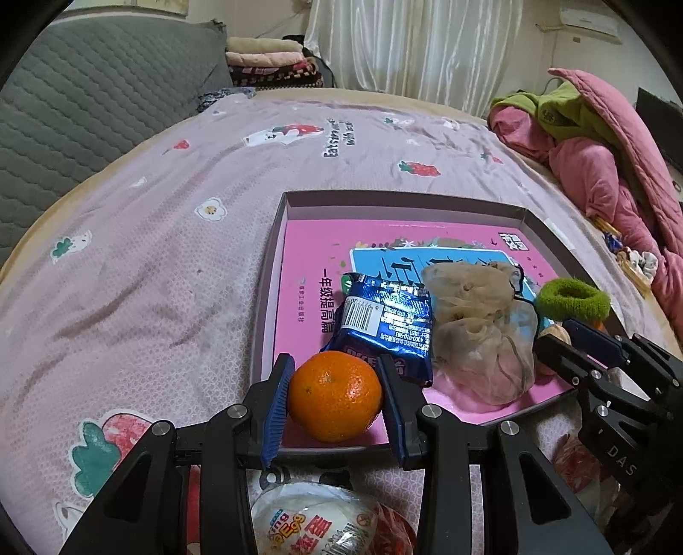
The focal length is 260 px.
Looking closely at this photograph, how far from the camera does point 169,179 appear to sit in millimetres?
304

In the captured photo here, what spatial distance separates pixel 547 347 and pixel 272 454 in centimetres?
15.6

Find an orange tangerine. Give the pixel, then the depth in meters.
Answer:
(335, 401), 0.089 meters

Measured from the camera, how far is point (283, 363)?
10.7 centimetres

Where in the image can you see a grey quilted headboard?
[86,107]

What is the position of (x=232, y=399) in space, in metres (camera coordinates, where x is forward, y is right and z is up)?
(0.134, -0.060, -0.061)

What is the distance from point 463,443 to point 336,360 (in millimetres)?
57

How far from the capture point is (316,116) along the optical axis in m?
0.55

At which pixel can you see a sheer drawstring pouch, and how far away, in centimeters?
(478, 329), 12.3 centimeters

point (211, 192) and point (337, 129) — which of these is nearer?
point (211, 192)

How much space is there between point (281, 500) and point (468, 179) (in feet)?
1.58

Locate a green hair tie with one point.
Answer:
(572, 299)

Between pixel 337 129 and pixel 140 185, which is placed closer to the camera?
pixel 140 185

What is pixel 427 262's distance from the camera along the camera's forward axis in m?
0.22

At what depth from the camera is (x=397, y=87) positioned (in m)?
1.95

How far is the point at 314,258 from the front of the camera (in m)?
0.22

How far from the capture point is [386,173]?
350 mm

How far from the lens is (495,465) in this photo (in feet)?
0.18

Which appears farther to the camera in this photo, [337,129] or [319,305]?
[337,129]

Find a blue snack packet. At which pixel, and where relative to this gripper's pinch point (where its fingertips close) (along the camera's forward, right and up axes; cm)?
[384,325], offset (1.0, 2.6, 1.7)

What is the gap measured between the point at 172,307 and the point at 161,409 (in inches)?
3.28

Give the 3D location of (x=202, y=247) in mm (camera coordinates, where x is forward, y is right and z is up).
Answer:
(213, -122, 41)

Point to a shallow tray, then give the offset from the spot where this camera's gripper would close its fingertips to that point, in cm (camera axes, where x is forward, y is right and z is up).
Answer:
(401, 199), offset (12.7, 6.7, 13.3)
